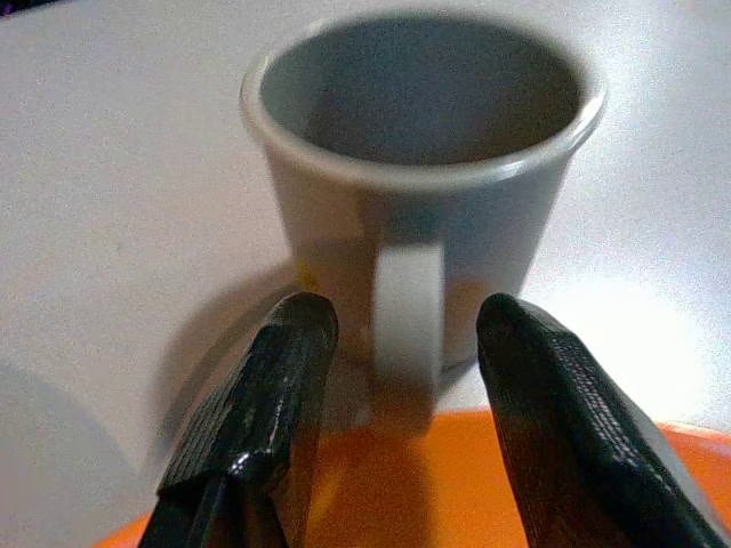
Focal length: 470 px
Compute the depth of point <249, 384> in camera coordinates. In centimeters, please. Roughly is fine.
7 cm
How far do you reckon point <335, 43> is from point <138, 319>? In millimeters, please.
118 mm
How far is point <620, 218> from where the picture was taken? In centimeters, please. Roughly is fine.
19 cm
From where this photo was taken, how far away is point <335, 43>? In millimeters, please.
130 mm
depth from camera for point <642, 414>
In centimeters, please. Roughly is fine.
6 cm
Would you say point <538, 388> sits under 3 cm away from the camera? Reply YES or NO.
NO
